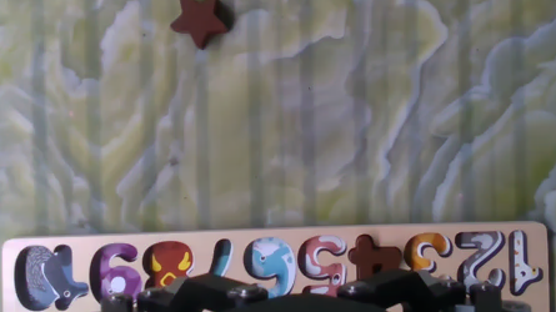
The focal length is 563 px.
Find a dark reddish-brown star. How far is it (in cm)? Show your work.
Location: (198, 20)
Edge pixels: (173, 21), (223, 21)
Apparent span = 223 − 173 = 50 px
Physical span ≈ 3.6 cm
Depth = focal length × physical span / apparent span = 563 × 3.6 / 50 = 40.5 cm
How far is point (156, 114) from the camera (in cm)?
42.2
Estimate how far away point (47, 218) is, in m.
0.420
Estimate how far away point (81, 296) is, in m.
0.415
